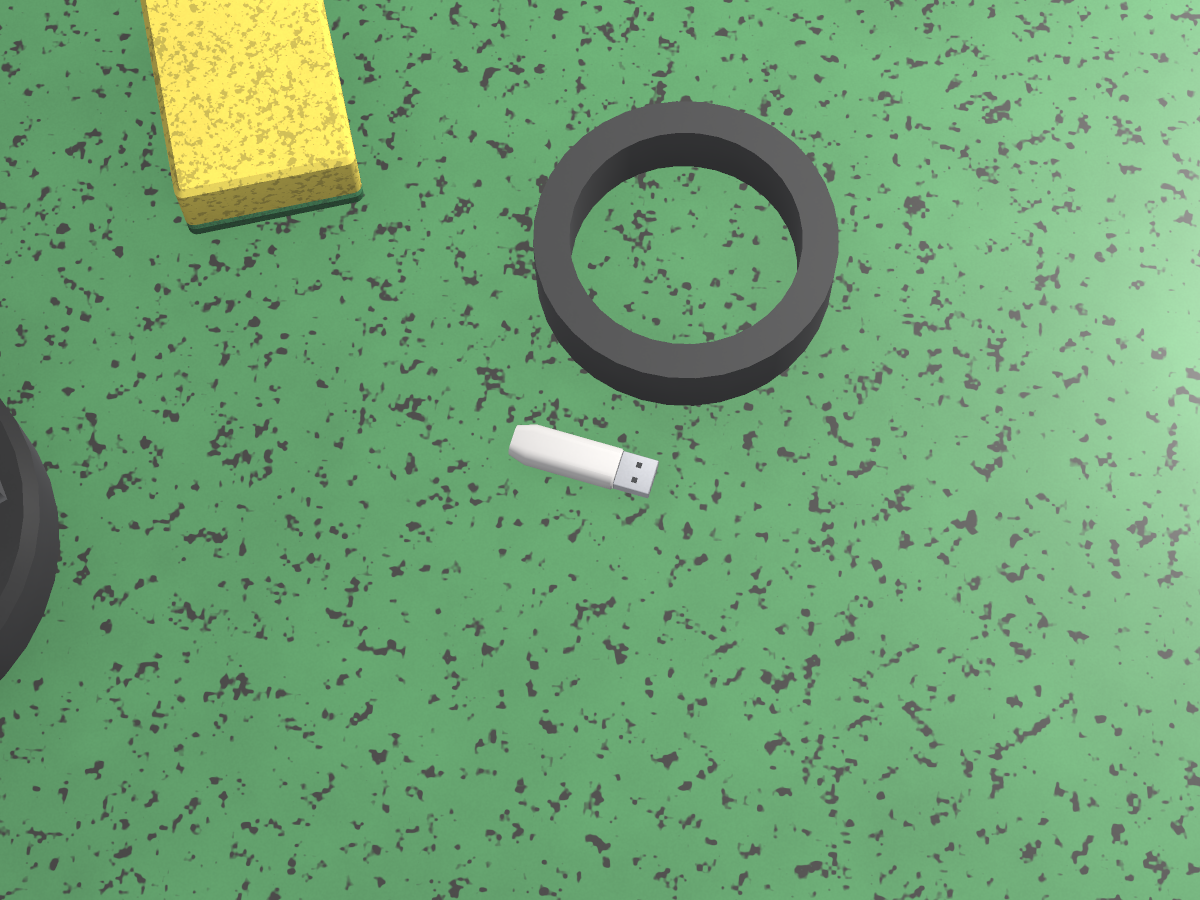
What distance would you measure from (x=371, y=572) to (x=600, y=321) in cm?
10.9

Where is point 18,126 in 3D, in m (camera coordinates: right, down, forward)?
(-0.200, -0.111, 0.801)

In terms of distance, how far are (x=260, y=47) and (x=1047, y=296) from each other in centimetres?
27.5

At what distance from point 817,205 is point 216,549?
8.84 inches

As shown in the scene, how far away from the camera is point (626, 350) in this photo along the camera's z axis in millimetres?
744

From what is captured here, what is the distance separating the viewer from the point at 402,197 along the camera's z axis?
0.791 meters

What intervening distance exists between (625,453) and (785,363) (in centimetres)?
6.1

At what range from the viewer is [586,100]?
80.3 centimetres

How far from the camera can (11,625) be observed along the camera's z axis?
71.3cm

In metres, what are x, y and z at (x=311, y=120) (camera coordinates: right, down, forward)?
(-0.095, -0.108, 0.767)

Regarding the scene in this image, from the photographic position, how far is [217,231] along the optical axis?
78.7 centimetres

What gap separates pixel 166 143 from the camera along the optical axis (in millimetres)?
766

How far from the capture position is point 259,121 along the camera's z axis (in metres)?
0.767

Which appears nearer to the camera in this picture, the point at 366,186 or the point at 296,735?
the point at 296,735

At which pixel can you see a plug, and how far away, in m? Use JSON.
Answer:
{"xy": [583, 459], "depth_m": 0.748}

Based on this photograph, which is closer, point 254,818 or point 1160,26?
point 254,818

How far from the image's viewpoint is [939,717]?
0.726 m

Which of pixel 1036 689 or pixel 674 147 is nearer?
pixel 1036 689
